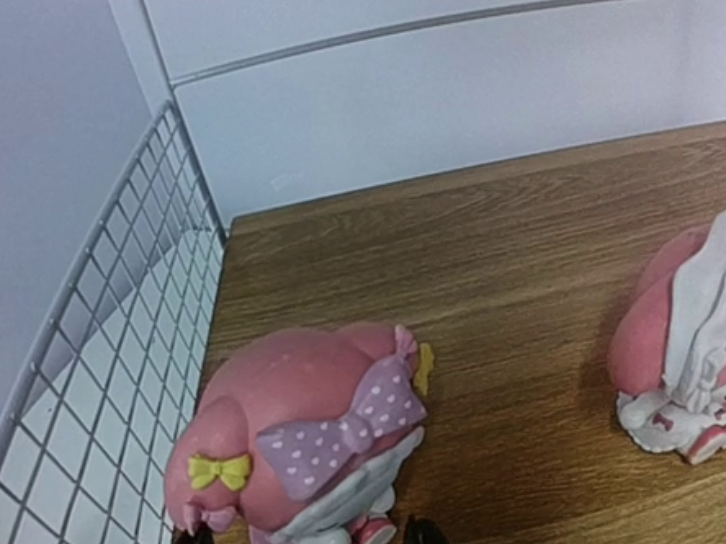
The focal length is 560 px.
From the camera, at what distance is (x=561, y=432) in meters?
0.14

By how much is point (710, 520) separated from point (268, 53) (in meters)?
0.57

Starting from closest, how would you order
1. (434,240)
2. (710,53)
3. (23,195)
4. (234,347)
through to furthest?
(234,347)
(434,240)
(710,53)
(23,195)

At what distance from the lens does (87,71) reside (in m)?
0.57

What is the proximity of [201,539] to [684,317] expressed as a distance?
0.09m

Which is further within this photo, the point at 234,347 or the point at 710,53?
the point at 710,53

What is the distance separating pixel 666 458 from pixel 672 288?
5.6cm

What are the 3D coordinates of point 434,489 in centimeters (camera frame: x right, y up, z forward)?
(1.8, -5.4, 13.2)

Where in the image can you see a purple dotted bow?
(304,436)

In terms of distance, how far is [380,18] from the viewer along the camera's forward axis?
0.50 metres

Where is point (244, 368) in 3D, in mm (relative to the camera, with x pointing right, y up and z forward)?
(-22, -18, 101)

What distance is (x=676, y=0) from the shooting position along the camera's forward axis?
391 millimetres

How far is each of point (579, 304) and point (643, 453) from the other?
57 millimetres

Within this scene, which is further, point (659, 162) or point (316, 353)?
point (659, 162)

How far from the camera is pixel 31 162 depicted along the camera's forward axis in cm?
52.0

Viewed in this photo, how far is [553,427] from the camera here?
5.45 inches

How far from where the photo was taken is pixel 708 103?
0.43 metres

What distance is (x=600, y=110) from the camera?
0.48 m
